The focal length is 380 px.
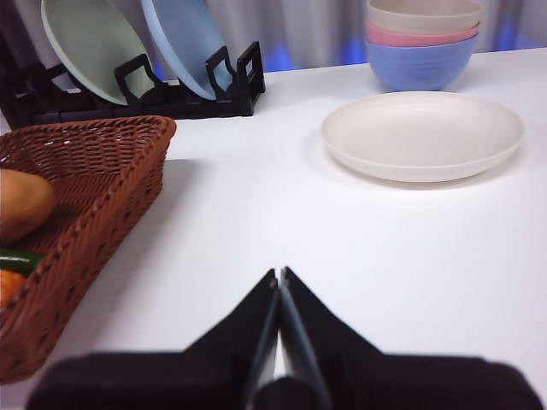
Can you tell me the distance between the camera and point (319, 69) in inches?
29.26

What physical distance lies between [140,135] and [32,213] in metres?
0.13

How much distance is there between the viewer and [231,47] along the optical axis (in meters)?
0.75

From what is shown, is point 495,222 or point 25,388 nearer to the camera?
point 25,388

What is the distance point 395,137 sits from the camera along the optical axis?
445 mm

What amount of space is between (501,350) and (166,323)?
0.20m

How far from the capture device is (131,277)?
0.30 m

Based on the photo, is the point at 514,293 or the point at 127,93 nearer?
the point at 514,293

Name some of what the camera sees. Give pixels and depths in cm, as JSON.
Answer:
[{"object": "corn", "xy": [7, 285], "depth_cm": 23.3}]

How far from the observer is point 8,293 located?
0.23 metres

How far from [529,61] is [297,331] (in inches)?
28.63

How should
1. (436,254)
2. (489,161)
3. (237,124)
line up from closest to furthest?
(436,254) < (489,161) < (237,124)

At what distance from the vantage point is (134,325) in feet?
0.85

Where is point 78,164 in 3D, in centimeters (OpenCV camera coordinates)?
(-22.2, -4.3, 42.5)

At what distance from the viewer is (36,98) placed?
63.2cm

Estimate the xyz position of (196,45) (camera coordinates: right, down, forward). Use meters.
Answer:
(-0.132, -0.249, 0.608)

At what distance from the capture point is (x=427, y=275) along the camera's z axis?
0.877ft

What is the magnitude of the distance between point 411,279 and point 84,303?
9.22 inches
